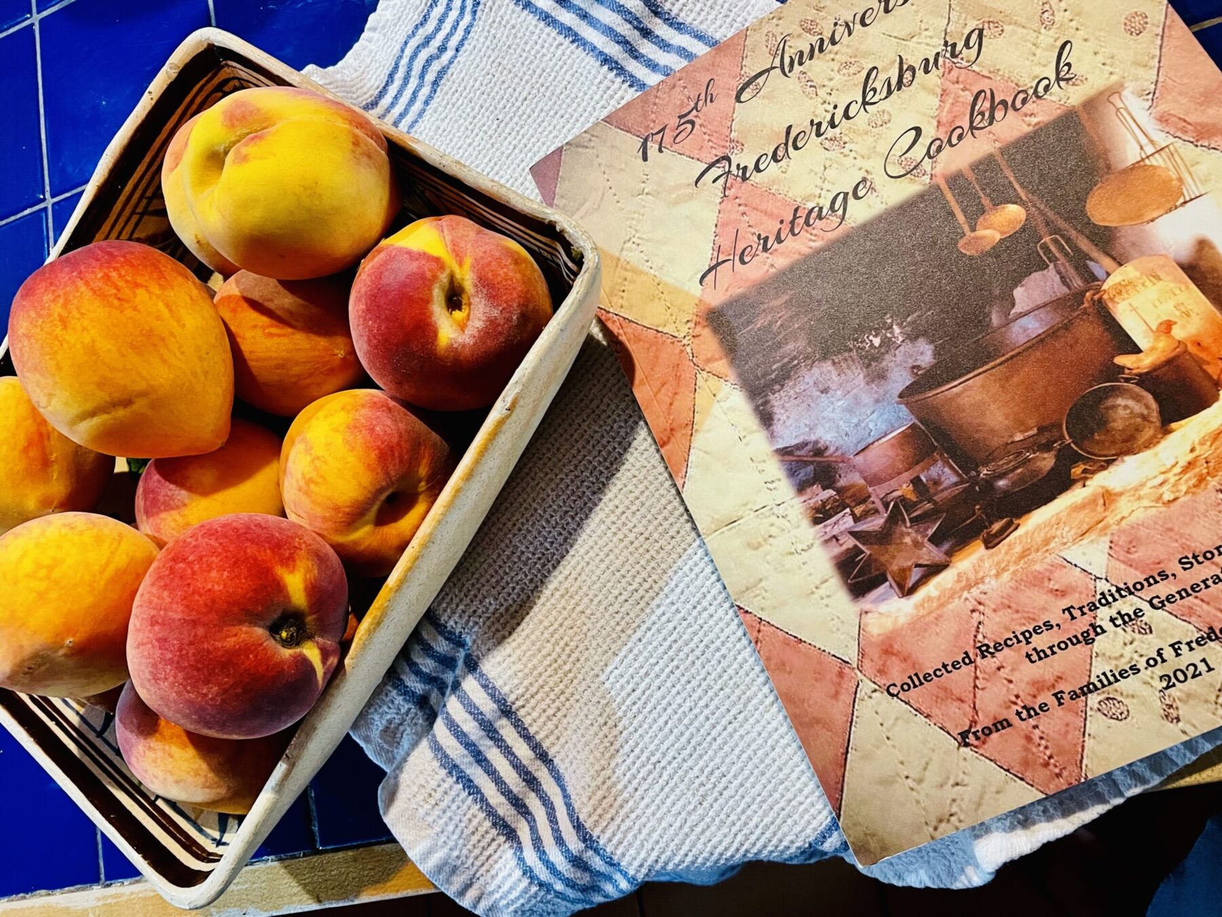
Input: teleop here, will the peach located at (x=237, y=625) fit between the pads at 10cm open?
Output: yes
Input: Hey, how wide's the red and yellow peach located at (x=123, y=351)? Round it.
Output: 8cm
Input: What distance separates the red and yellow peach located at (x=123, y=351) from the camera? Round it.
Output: 33cm
